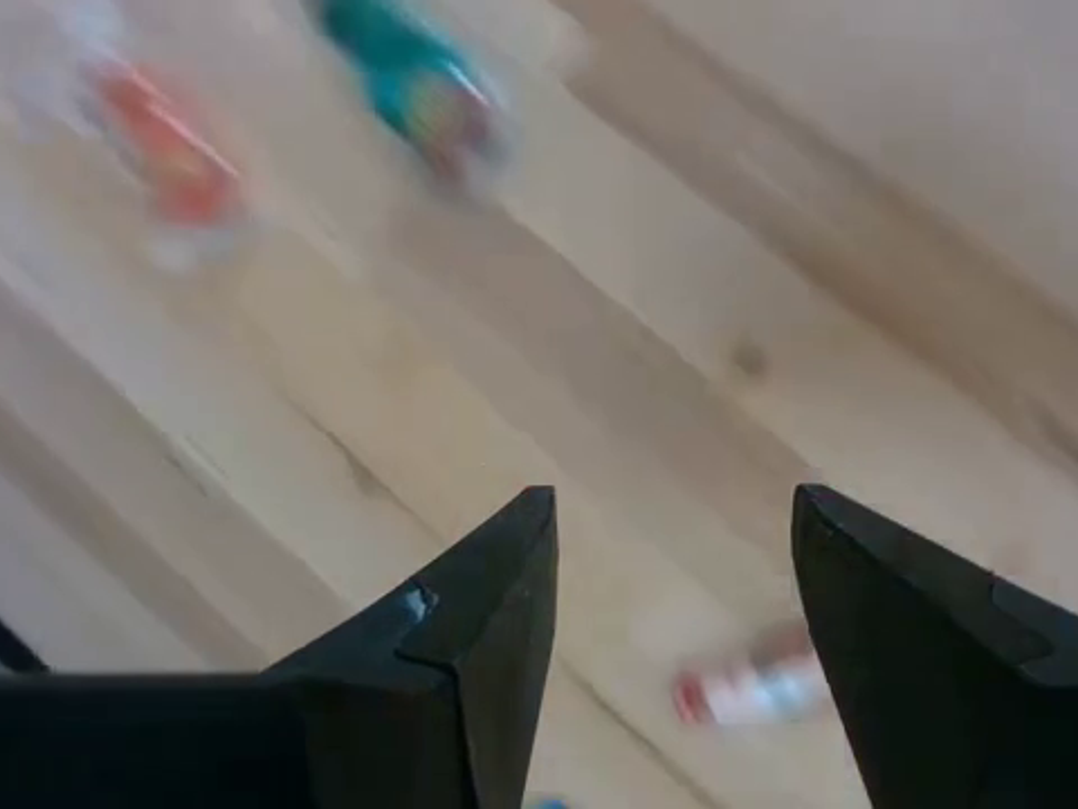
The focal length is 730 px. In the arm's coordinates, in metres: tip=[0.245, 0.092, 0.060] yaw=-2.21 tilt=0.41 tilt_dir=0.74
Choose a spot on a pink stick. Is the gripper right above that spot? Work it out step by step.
Pink stick: pixel (753, 688)
Spot straight below the gripper: (784, 408)
Error right in the picture ≈ -0.003 m
Error up in the picture ≈ -0.075 m
Picture right, in the arm's axes = (cos(yaw), sin(yaw)) = (cos(-2.21), sin(-2.21)) = (-0.597, -0.803)
Picture up, in the arm's axes = (-sin(yaw), cos(yaw)) = (0.803, -0.597)
Move = error right · picture right + error up · picture up = -0.003 · (-0.597, -0.803) + (-0.075) · (0.803, -0.597) = (-0.058, 0.047) m
Target = tip + move = (0.245, 0.092) + (-0.058, 0.047) = (0.187, 0.139) m
Distance to move = √((-0.058)² + 0.047²) = 0.075 m
Lined up (within 0.02 m)? 0.075 ≥ 0.02, so no
